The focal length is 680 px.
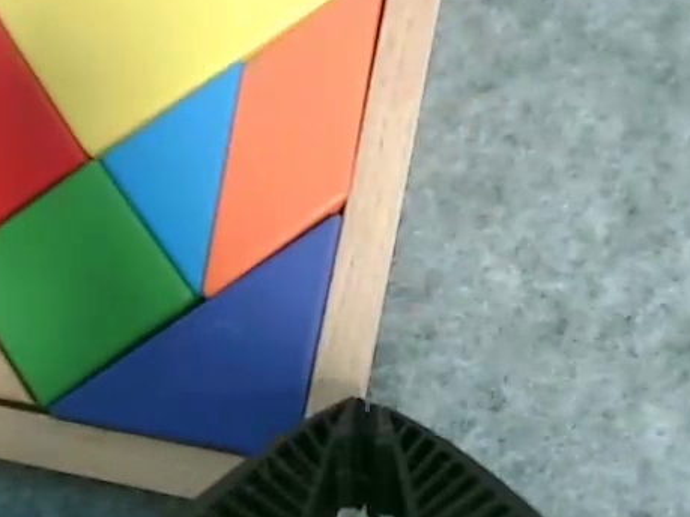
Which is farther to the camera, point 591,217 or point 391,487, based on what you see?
point 591,217

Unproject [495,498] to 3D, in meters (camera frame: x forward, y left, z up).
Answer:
(0.092, -0.021, -0.034)

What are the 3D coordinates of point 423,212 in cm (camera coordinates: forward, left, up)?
(14.0, -1.6, 1.0)

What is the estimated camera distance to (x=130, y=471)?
0.131 m

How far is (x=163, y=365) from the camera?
132 millimetres

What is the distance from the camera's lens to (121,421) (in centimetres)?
13.2

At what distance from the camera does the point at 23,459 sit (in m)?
0.134

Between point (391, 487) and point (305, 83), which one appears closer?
point (391, 487)

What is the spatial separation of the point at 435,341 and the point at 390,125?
0.044m

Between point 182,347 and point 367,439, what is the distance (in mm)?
40

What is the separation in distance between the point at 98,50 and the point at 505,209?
89mm

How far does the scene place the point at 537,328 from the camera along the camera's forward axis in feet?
0.435

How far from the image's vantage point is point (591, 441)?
0.127m

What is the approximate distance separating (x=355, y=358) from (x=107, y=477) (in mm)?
52

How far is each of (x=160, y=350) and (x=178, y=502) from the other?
0.030 meters

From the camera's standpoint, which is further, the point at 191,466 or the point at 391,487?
the point at 191,466

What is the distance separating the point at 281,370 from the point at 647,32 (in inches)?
4.03

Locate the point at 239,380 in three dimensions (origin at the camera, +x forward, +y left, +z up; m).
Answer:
(0.130, 0.020, -0.023)

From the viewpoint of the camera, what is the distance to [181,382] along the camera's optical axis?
131 millimetres

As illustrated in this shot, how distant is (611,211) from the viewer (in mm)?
134

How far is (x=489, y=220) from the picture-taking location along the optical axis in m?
0.138
